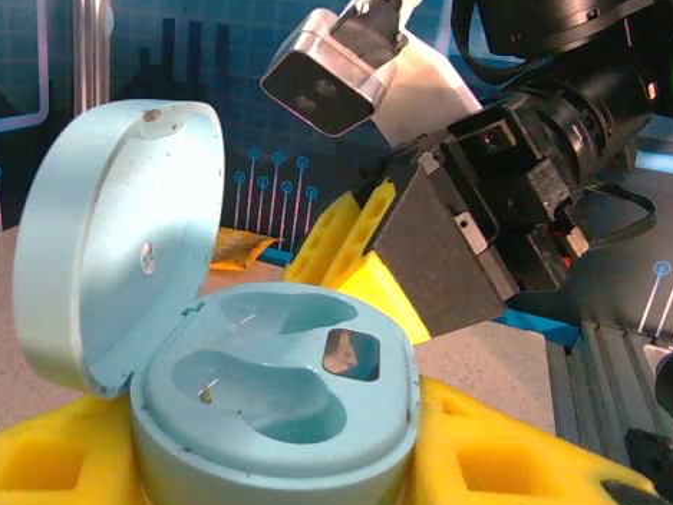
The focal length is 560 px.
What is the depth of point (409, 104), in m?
0.219
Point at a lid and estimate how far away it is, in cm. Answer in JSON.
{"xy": [118, 228], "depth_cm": 8.6}
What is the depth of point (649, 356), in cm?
61.0
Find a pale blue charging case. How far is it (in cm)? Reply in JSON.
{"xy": [274, 454], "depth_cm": 6.1}
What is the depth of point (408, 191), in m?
0.180
